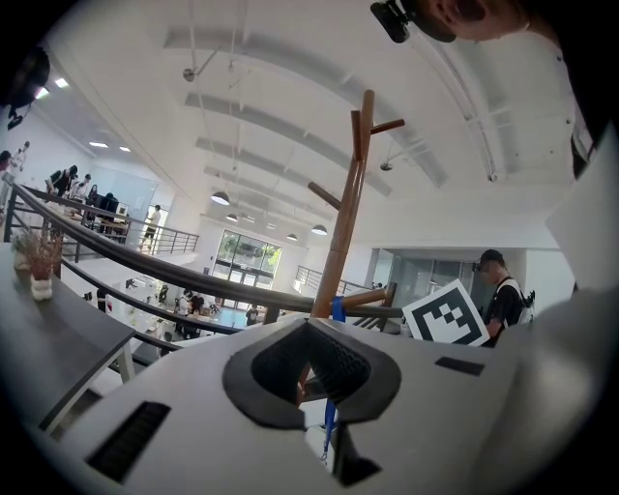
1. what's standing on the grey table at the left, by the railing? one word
Plants
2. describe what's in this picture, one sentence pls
A fisheye gripper view of a brown wooden coat rack by a dark railing in a bright white two-level space, with people in the background and a black-and-white square marker on the right.
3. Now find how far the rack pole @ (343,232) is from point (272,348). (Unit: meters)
0.20 metres
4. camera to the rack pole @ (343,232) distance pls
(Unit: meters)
0.23 metres
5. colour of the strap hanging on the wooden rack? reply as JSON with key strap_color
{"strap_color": "blue"}
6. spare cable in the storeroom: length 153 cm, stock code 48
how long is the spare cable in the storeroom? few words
153 cm
